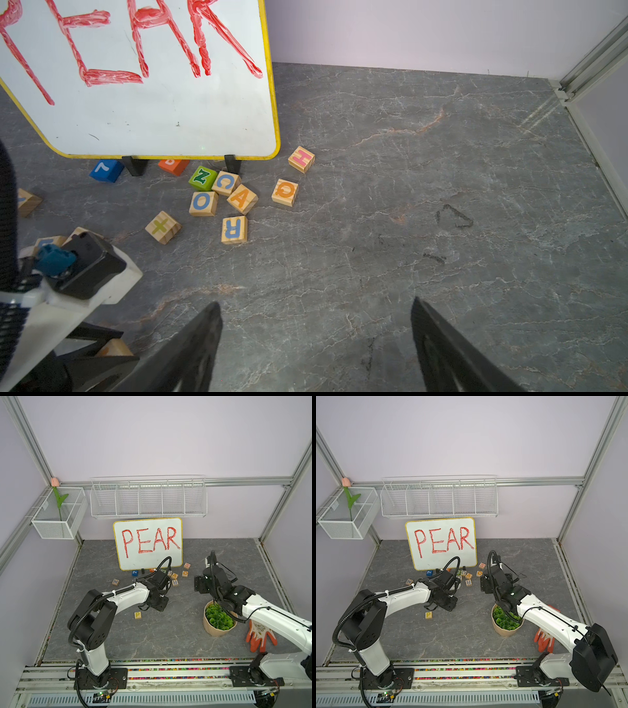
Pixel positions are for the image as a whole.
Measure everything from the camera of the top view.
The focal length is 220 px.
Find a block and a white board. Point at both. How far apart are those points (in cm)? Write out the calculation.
Block: at (242, 199), depth ≈ 30.8 cm
White board: at (153, 112), depth ≈ 29.3 cm
Offset across the image ≈ 15.8 cm
Depth offset = 30.8 - 29.3 = 1.5 cm
Total distance = sqrt(offset across the image^2 + depth offset^2) = sqrt(15.8^2 + 1.5^2) = 15.9 cm
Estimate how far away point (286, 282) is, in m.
0.272
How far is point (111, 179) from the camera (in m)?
0.333
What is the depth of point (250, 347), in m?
0.243
